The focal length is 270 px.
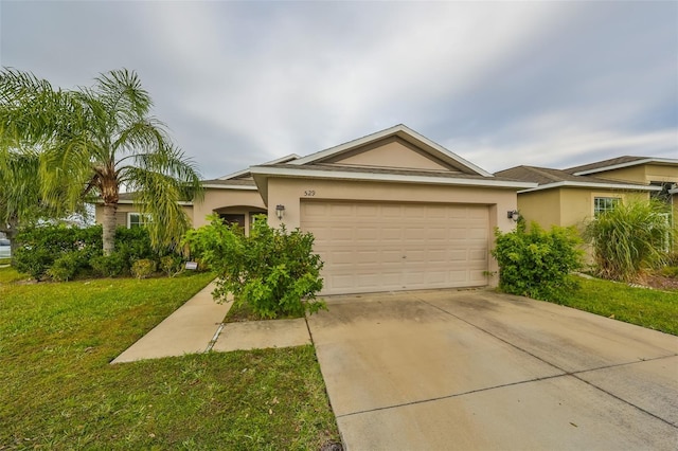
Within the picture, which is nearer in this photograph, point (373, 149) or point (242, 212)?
point (373, 149)

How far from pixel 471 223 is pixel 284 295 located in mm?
5401

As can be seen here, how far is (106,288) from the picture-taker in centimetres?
730

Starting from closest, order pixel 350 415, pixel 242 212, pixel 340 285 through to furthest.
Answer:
pixel 350 415
pixel 340 285
pixel 242 212

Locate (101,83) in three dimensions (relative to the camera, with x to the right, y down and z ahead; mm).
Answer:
(-7007, -4198, 7840)

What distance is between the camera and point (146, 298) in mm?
6320

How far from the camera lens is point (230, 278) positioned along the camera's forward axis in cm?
466

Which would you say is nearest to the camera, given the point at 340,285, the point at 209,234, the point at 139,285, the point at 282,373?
the point at 282,373

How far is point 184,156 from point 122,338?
723 centimetres

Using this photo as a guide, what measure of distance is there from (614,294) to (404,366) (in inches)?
254

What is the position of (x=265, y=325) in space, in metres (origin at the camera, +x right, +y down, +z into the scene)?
(-1.24, 1.69, 4.49)

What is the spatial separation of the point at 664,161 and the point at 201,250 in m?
17.6

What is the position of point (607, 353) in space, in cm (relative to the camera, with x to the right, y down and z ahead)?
(348, 165, 345)

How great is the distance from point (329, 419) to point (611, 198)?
1357 centimetres

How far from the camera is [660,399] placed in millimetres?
2490

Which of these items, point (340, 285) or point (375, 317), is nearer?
point (375, 317)

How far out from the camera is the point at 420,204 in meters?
6.90

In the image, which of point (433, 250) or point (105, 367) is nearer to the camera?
point (105, 367)

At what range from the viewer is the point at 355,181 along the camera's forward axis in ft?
20.5

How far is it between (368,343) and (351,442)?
1.79m

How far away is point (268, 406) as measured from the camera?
8.00 feet

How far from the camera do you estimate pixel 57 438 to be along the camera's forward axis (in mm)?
2047

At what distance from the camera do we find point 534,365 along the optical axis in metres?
3.11
